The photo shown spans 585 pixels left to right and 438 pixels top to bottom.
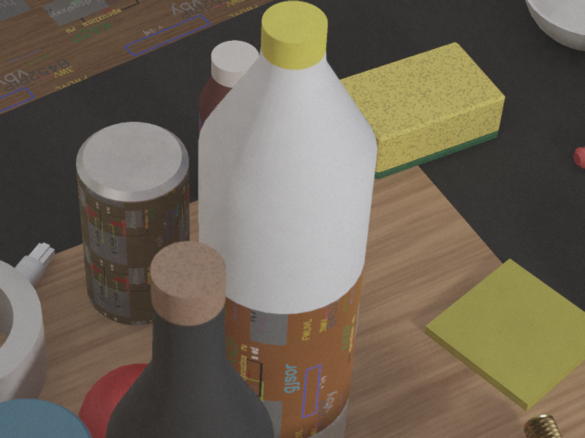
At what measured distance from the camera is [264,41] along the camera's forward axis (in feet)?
2.309

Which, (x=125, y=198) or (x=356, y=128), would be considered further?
(x=125, y=198)

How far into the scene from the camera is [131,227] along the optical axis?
904 millimetres

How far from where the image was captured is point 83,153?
0.907 m

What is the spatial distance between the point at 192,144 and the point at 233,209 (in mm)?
353

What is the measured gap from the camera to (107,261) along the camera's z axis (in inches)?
36.66

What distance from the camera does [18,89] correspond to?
2502mm

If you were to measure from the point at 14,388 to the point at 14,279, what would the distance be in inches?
2.82

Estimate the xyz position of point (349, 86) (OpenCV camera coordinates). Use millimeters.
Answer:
(40, -92, 1078)

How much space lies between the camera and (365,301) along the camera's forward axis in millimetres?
998

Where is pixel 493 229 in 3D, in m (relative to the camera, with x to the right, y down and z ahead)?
(0.136, 0.007, 1.046)

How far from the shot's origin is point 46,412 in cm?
81.1

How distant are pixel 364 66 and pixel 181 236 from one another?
0.279 m

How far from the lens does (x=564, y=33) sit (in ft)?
3.740

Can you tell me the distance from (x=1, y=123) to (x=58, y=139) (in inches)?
1.73

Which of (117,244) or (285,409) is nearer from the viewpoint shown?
(285,409)

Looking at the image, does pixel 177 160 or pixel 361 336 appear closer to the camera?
pixel 177 160
